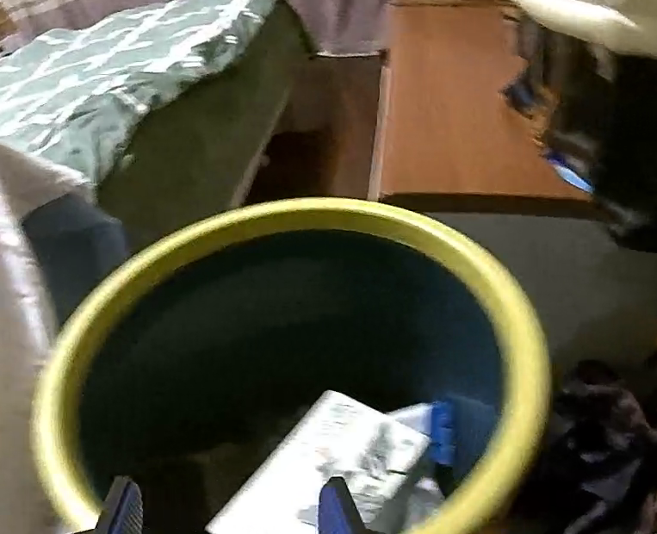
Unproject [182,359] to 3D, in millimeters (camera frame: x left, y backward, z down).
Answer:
(90, -314, 56)

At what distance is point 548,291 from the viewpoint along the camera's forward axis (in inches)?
22.62

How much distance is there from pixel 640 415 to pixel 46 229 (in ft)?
2.29

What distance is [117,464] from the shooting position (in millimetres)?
245

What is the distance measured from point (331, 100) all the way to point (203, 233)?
2.21 meters

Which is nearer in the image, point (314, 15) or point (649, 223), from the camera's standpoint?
point (649, 223)

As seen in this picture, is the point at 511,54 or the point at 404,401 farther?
the point at 511,54

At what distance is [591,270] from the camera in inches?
21.47

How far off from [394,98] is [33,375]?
25.68 inches

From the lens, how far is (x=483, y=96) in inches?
28.98

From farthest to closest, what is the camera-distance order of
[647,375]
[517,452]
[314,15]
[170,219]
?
[314,15], [170,219], [647,375], [517,452]

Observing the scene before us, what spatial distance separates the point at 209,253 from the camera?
312mm

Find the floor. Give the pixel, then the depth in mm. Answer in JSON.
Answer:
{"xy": [331, 136], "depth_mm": 2103}

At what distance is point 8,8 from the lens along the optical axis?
8.712 feet

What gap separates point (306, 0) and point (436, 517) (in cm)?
285.8

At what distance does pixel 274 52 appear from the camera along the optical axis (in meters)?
1.66

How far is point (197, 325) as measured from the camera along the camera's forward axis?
0.32 meters

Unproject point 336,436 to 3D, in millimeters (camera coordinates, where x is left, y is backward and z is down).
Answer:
(-6, -299, 98)
